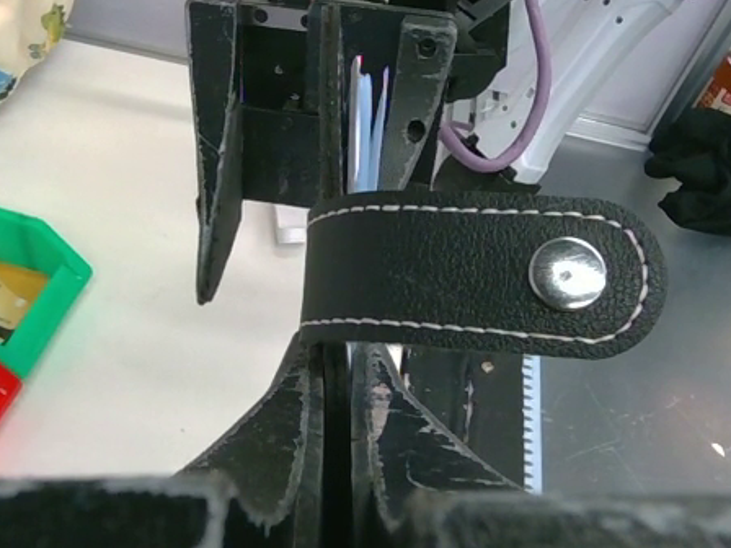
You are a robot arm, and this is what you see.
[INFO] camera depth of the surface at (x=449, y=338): 93 mm.
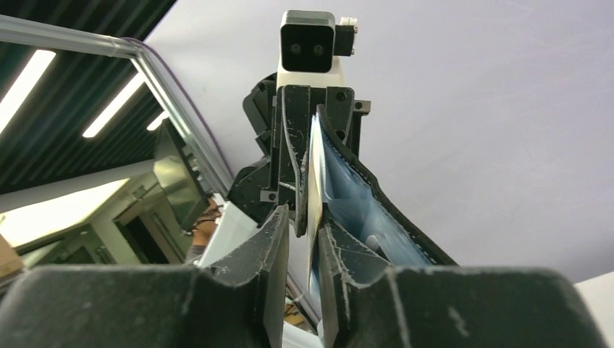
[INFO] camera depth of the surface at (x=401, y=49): 584 mm.
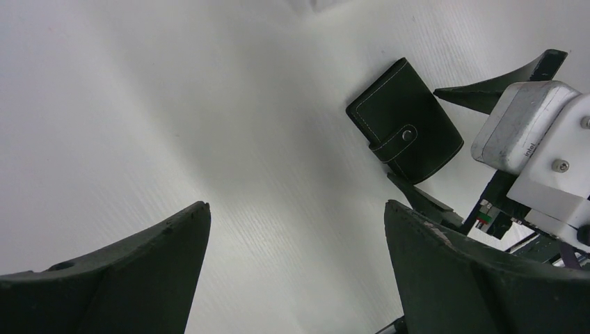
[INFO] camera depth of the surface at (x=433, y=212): 224 mm.
